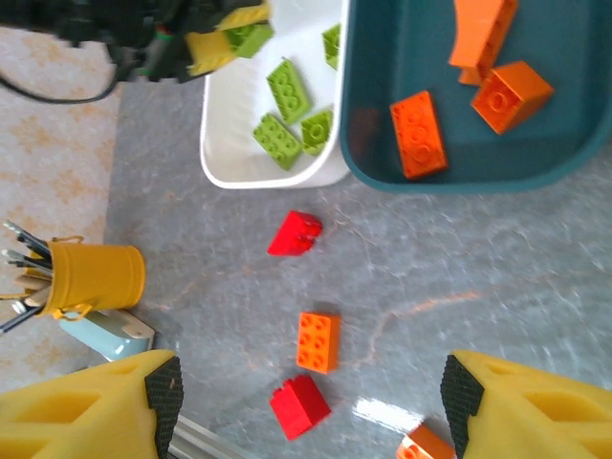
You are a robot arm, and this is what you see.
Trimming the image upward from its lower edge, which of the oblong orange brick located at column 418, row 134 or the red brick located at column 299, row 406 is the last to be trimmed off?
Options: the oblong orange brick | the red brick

the oblong orange brick

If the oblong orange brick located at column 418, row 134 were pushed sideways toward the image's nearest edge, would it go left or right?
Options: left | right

right

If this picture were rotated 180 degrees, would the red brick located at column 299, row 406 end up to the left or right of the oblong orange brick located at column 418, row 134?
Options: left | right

right

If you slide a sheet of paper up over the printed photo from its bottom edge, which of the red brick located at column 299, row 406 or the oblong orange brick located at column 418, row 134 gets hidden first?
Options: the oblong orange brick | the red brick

the red brick

